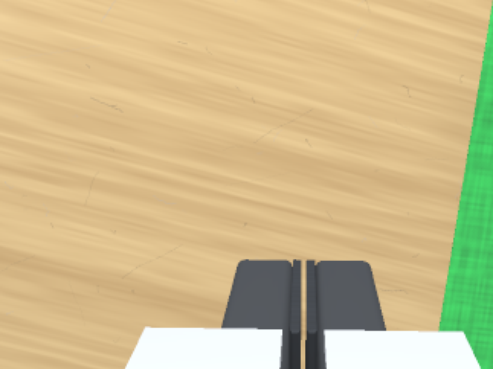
1. What's the straight-line gap from fingertip to the point at (244, 32)? (Unit: millimeters)
Approx. 193 mm
2. Tell me which way, left or right, the TCP should go for the point at (133, 288).
Left
3. What's the approach distance from the fingertips to the point at (133, 288)? (Unit: millimeters)
Approx. 164 mm
